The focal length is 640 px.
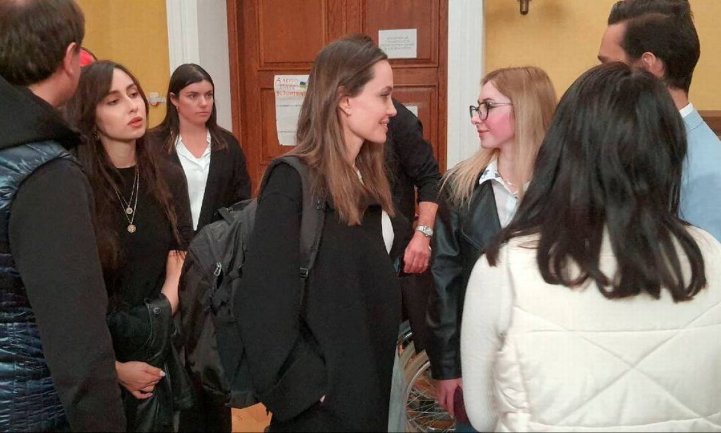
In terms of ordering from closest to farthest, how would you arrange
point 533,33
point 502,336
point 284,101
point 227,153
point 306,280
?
point 502,336 → point 306,280 → point 227,153 → point 533,33 → point 284,101

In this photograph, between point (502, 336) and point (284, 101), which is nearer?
point (502, 336)

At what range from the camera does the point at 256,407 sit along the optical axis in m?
1.36

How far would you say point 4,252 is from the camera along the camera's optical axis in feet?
4.08

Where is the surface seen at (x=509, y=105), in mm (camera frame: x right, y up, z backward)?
(422, 315, -1815)

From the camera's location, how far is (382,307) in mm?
1544

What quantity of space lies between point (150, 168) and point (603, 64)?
4.51ft

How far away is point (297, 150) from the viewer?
158 centimetres

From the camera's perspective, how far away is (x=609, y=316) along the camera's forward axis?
39.1 inches

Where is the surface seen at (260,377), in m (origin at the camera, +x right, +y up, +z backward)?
(-0.22, -0.36, -1.42)

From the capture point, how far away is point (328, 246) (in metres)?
1.48

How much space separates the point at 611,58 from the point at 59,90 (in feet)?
5.08

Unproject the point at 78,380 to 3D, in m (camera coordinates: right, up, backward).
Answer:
(-0.54, -0.32, -1.24)

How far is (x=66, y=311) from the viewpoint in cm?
123

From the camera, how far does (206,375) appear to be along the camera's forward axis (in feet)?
5.34

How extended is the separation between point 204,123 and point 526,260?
7.16 feet

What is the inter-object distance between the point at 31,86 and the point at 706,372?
4.47ft

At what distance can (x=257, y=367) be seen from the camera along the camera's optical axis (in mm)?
1418

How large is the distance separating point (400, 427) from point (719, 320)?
553 millimetres

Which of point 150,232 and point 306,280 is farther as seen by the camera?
point 150,232

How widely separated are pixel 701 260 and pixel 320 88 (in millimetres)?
950

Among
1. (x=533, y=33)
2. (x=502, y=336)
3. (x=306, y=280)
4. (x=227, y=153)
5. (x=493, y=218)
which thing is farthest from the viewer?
(x=533, y=33)

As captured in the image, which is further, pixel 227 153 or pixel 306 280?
pixel 227 153
